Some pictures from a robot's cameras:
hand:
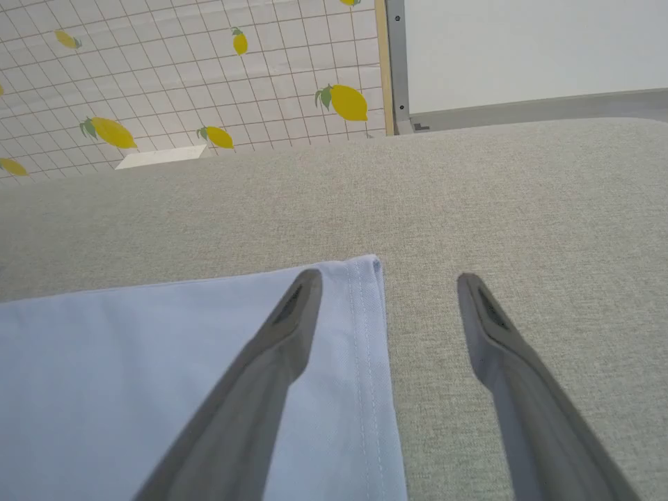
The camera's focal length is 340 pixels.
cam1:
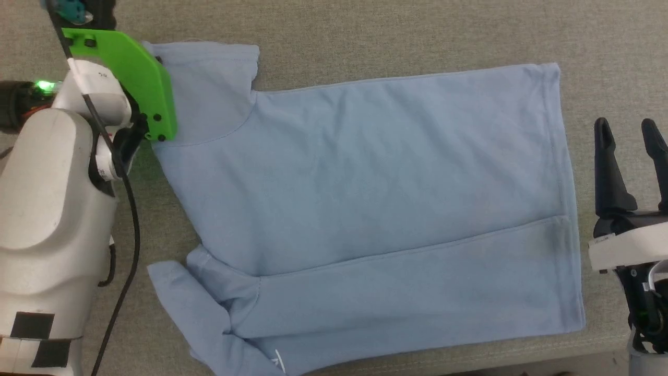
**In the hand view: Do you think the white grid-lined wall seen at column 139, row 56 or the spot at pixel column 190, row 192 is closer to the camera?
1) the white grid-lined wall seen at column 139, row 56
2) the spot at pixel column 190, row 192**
2

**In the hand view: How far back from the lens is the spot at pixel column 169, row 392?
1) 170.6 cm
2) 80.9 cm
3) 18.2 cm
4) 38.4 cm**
3

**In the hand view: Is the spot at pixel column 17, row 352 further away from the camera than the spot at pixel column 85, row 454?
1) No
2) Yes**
2

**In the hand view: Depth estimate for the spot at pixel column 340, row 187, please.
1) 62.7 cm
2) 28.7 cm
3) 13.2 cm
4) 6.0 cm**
2

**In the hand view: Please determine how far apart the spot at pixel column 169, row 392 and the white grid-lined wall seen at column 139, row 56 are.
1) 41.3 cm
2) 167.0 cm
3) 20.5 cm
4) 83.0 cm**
4

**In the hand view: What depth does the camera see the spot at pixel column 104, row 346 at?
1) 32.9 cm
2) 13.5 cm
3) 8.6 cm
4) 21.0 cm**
4

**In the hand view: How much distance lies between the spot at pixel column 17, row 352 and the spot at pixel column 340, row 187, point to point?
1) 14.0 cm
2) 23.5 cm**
2

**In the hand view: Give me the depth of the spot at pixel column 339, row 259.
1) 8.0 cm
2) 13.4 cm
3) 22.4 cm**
3

